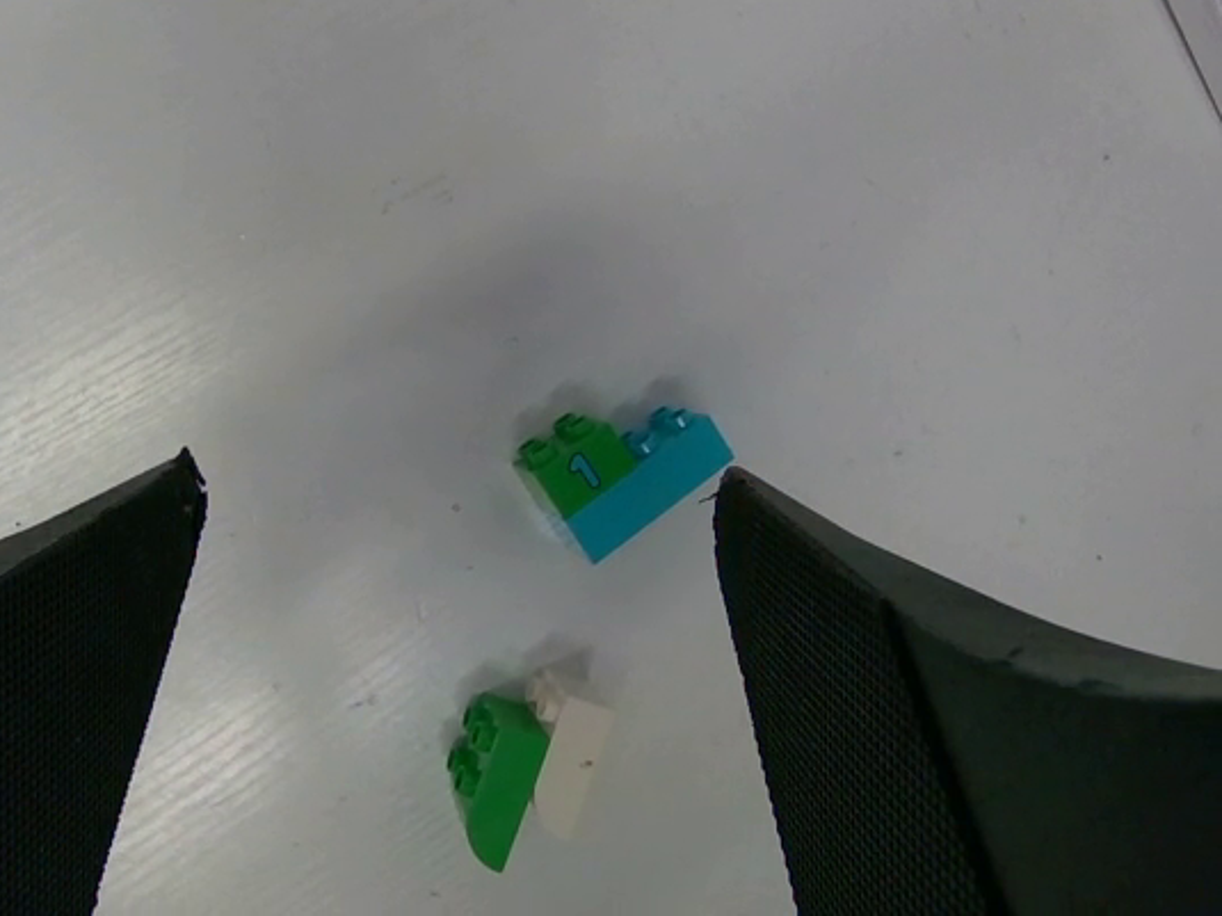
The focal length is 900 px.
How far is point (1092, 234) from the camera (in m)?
0.384
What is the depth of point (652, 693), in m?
0.343
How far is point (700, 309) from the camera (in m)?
0.344
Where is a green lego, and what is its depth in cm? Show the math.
Pixel: (494, 766)
Edges: (468, 833), (520, 701)
Apparent size = sqrt((520 - 468)**2 + (833 - 701)**2) = 142 px
Real size ~ 4.7 cm
Distance from the camera = focal length * real size / apparent size = 900 * 4.7 / 142 = 29.8 cm
